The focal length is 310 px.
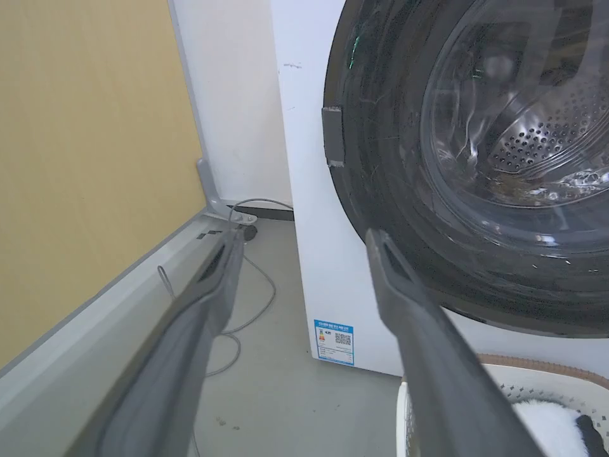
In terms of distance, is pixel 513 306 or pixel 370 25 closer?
pixel 370 25

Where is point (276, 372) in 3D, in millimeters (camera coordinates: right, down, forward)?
(-57, 290, 628)

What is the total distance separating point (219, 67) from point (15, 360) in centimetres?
87.2

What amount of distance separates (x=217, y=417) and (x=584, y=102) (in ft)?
2.32

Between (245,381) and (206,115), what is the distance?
31.40 inches

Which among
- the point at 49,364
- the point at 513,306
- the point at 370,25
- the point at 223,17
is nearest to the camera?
the point at 370,25

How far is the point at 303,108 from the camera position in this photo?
34.5 centimetres

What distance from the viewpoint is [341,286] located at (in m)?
0.48

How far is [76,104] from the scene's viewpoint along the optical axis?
26.01 inches

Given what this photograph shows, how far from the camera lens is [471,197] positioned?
0.37 metres

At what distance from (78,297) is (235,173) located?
58.3cm

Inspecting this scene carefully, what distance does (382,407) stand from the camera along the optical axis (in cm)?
54.5

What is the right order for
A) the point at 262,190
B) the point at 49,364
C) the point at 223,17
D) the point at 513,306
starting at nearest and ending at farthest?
the point at 513,306
the point at 49,364
the point at 223,17
the point at 262,190

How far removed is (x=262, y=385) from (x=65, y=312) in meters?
0.49

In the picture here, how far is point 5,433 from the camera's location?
0.57m

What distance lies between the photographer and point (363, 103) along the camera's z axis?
11.91 inches

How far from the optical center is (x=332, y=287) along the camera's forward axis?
485 millimetres

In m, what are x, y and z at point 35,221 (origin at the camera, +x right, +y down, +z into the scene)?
(-0.549, -0.015, 0.627)

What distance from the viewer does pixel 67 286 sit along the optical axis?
712 millimetres

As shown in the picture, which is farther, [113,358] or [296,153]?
[113,358]

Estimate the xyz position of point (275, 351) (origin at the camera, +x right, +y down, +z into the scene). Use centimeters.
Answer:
(-6.4, 26.4, 67.3)

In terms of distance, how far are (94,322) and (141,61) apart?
67.4cm

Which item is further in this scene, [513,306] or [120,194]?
[120,194]
